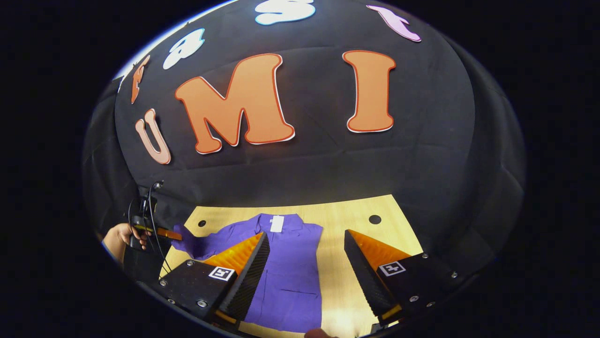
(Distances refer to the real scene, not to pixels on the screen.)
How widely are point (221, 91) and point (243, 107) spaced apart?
0.090 m

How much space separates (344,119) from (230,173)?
1.523 feet

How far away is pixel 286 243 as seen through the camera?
1.692ft

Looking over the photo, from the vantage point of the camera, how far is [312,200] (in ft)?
2.217

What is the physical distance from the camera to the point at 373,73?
0.975 ft

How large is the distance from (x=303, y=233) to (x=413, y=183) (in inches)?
23.27

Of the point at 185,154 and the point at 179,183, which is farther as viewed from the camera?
the point at 179,183

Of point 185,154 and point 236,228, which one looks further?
point 236,228

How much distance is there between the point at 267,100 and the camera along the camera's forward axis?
0.355 meters

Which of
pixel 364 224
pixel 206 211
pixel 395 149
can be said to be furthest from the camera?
pixel 206 211

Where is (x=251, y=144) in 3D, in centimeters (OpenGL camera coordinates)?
(-15.7, 10.4, -45.4)

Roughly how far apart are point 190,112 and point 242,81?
0.687ft

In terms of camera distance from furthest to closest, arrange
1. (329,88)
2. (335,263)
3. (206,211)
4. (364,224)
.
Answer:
(206,211)
(364,224)
(335,263)
(329,88)

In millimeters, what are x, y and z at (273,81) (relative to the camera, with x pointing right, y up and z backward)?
(-72, 269, -319)

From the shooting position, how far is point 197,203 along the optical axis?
70.3 cm

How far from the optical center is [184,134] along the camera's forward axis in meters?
0.404

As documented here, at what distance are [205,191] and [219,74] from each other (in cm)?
58.9

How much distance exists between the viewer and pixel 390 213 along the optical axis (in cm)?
56.3

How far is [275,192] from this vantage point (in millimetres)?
634

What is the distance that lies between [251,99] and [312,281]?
0.629m

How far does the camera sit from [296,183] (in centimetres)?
59.5

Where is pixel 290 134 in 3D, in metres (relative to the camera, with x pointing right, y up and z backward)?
(-0.031, 0.130, -0.433)

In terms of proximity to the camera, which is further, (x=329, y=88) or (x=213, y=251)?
(x=213, y=251)
